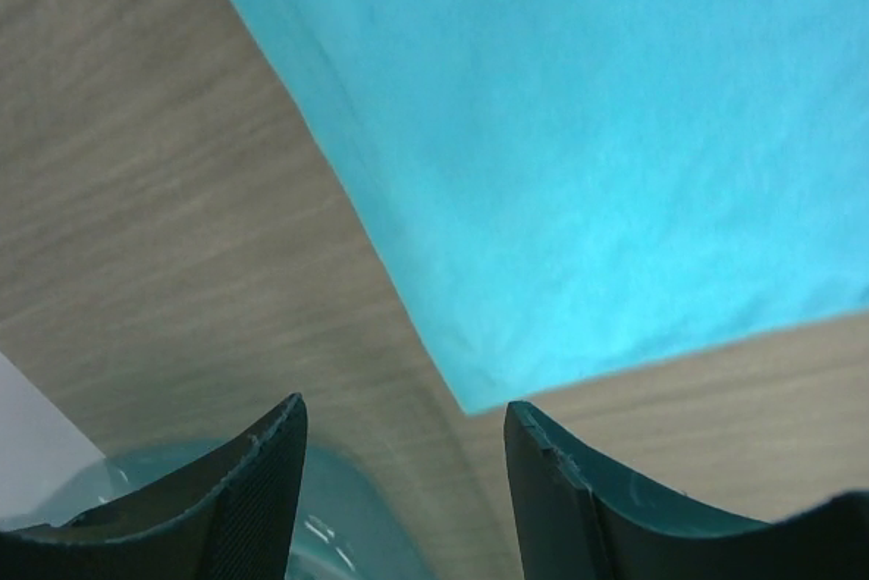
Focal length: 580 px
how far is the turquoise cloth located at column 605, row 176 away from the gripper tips I'd put it at 10.3 cm.
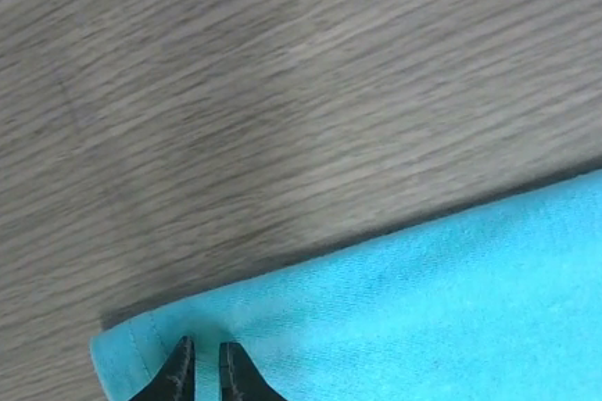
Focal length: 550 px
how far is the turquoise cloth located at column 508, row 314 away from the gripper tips I'd put it at 7.9 cm.
